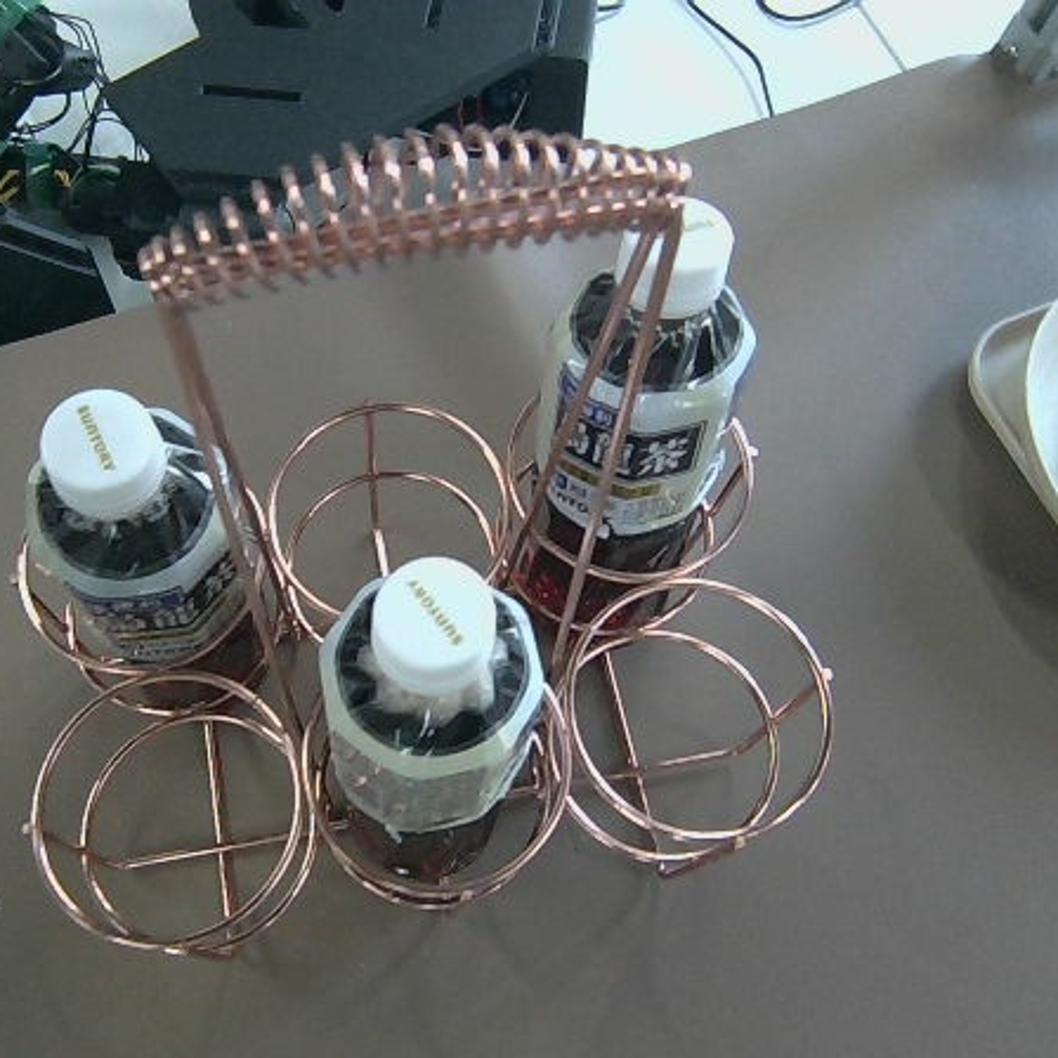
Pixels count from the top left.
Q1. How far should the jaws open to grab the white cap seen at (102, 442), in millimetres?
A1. 31 millimetres.

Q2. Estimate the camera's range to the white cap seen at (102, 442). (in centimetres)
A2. 29.0 centimetres.

